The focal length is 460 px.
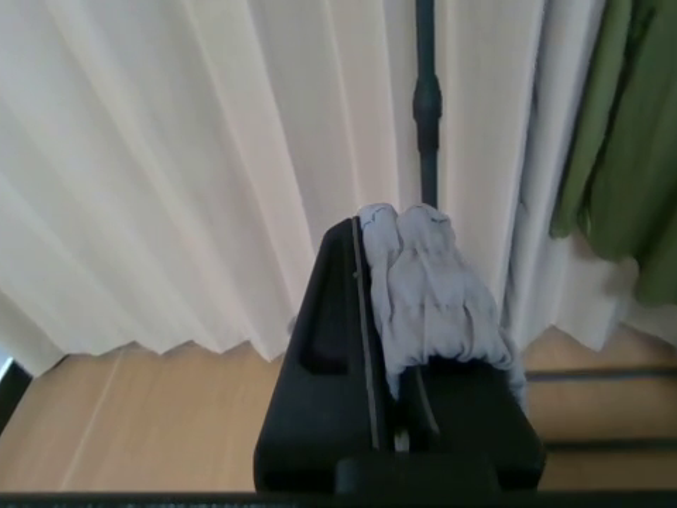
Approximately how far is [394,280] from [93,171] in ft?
3.017

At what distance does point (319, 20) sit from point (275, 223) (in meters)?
0.419

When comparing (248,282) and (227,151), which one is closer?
(227,151)

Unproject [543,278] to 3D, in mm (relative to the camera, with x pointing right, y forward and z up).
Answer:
(442, 996, -53)

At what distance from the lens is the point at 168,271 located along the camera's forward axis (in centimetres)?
105.9

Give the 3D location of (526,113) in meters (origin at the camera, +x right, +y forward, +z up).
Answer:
(0.281, 0.690, 0.211)

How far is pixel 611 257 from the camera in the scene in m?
0.809

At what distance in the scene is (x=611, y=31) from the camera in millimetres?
624

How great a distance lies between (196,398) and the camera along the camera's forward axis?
1.292 metres

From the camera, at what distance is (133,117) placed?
29.24 inches

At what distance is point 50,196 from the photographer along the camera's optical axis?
0.942m

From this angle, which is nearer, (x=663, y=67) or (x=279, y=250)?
(x=663, y=67)

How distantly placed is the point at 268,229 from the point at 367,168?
0.274 meters

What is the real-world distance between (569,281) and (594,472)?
1.333 feet

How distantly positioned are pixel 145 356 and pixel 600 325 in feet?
4.140

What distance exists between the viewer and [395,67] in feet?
2.237

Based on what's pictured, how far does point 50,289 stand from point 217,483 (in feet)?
2.212

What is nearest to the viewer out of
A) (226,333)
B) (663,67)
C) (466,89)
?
(663,67)

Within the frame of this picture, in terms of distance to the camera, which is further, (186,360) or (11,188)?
(186,360)

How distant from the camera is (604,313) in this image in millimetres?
1034

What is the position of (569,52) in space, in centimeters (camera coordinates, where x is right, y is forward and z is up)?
(31.3, 62.5, 27.4)

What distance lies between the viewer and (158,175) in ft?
2.765

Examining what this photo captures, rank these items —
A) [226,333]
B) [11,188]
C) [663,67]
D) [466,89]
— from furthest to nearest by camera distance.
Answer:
[226,333]
[11,188]
[466,89]
[663,67]
